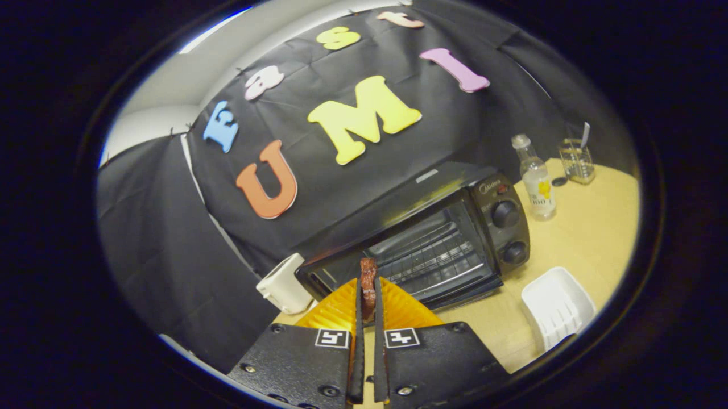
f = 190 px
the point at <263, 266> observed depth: 81 centimeters
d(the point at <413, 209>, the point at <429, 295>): 17 centimeters
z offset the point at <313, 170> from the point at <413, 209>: 44 centimeters
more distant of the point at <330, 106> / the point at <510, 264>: The point at <330, 106>
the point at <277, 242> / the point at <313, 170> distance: 41 centimeters
